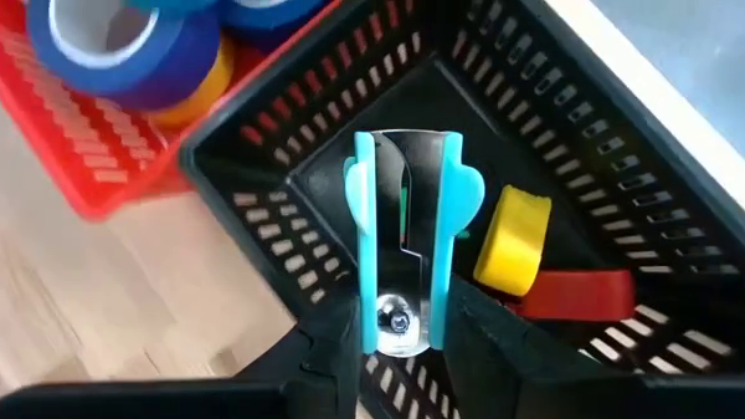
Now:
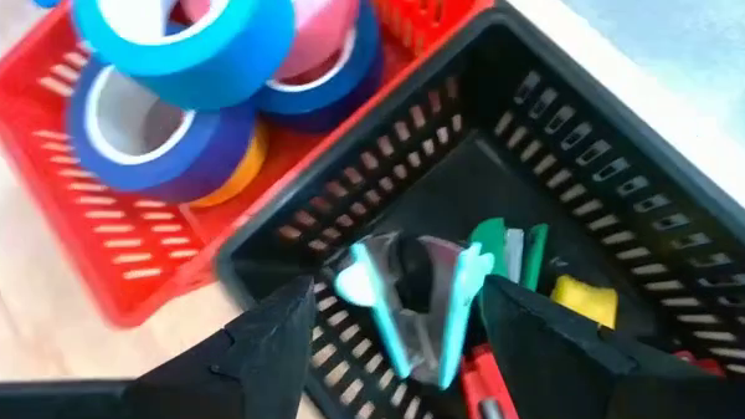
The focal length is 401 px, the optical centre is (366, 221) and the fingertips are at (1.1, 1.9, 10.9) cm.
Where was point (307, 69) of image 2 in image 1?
out of view
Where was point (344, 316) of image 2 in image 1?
[304, 223]
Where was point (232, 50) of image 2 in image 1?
out of view
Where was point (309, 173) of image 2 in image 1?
[271, 73]
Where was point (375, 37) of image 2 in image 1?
out of view
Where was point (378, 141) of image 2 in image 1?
[338, 46]
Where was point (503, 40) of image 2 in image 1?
out of view
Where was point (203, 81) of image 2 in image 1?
out of view
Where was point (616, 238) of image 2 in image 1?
[554, 153]
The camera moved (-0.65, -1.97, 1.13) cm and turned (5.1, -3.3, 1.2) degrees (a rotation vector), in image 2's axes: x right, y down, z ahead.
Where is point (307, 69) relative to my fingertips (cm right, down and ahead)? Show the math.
Match in image 1: out of view, so can't triangulate
Depth ≈ 14.8 cm
Right of the camera = (x - centre x) * depth / focal length = (307 - 366) * 14.8 / 401 = -2.2 cm
Down from the camera = (y - centre y) * depth / focal length = (69 - 221) * 14.8 / 401 = -5.6 cm
From the fingertips = (right, down, depth) - fingertips = (-2.2, -5.6, 14.8) - (1.1, 1.9, 10.9) = (-3.3, -7.5, 3.9) cm
Between the fingers? no
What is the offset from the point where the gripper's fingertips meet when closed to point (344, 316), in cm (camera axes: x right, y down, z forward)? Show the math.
Match in image 1: (304, 223)
Lens distortion: small
With the camera's turn undone = (304, 223) rotated by (-5.1, 3.3, -1.2) degrees = (328, 260)
Shift in y = 260 - 316 = -56 px
Pixels from centre = 260 - 221 = 39 px
Depth = (focal length * move down - pixels from centre * move ahead) / shift = (401 * (-1.97) - 39 * 1.13) / (-56) = (-789.97 - 44.07) / (-56) = -834.04 / (-56) = 14.9 cm
Right of the camera = (x - centre x) * depth / focal length = (344 - 366) * 14.9 / 401 = -0.8 cm
Down from the camera = (y - centre y) * depth / focal length = (316 - 221) * 14.9 / 401 = 3.5 cm
From the fingertips = (right, down, depth) - fingertips = (-0.8, 3.5, 14.9) - (1.1, 1.9, 10.9) = (-1.9, 1.6, 4.0) cm
Between the fingers? no
